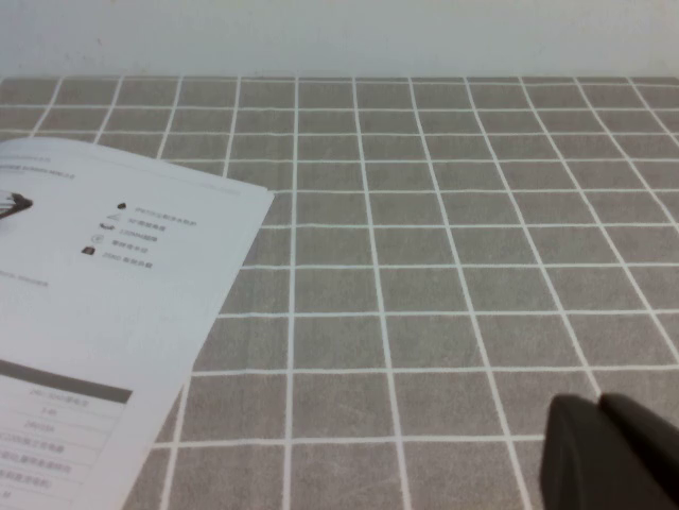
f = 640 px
The surface at (254,172) vs the surface at (370,26): is the first one farther from the camera? no
What's the distance from my viewpoint to the surface at (624,27)? ~0.539 metres
Tell me the distance from the viewpoint to the surface at (576,242). ~0.389 metres
